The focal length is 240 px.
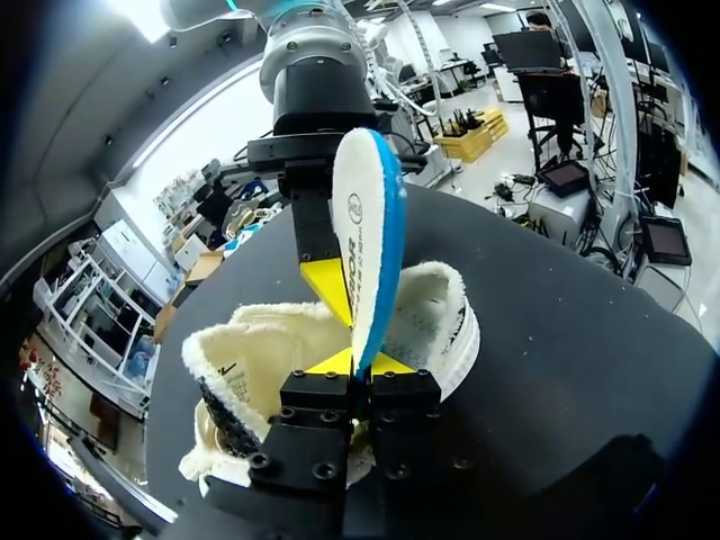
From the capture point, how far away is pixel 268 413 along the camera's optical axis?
0.125 m

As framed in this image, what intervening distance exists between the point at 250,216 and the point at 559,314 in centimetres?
144.9

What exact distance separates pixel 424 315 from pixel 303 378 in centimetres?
7.7

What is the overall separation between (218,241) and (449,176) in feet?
12.946

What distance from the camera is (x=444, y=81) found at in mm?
4042

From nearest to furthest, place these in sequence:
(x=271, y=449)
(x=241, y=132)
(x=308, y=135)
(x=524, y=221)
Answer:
(x=271, y=449) < (x=308, y=135) < (x=524, y=221) < (x=241, y=132)

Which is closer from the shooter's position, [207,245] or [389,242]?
[389,242]

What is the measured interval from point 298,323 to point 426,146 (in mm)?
1821

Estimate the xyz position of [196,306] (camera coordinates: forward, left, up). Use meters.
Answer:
(0.463, 0.398, -0.103)

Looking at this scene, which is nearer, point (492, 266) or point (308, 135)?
point (308, 135)

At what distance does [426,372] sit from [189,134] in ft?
16.625

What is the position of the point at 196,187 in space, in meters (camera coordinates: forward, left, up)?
(3.615, 3.210, 1.480)

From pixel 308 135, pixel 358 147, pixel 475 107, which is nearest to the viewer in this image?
pixel 358 147

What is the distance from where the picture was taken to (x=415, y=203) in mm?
301

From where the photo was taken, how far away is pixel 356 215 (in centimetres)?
8.4

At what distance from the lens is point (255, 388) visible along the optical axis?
0.121m

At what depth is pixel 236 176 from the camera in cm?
12.0

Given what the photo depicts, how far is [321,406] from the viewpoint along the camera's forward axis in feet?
0.246

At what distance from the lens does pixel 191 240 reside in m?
3.015

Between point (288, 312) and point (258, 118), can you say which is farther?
point (258, 118)

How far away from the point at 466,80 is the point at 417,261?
21.390ft

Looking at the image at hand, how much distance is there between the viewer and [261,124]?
360.4cm

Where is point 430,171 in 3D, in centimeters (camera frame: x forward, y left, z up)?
(162.8, -50.6, 68.7)
